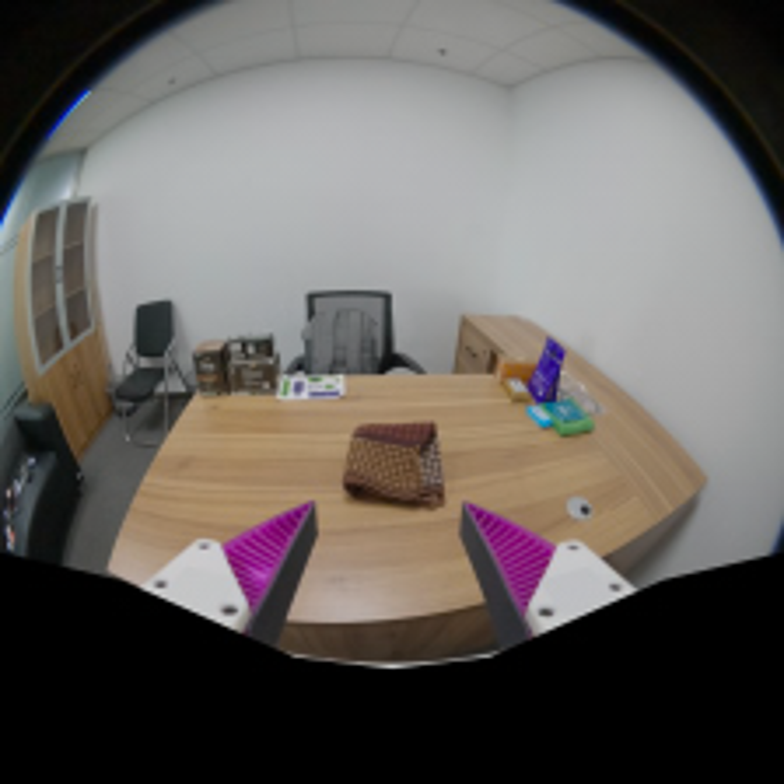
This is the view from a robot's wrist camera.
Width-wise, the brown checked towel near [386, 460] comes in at 17.7 centimetres.
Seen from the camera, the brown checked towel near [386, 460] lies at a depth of 58.2 centimetres.
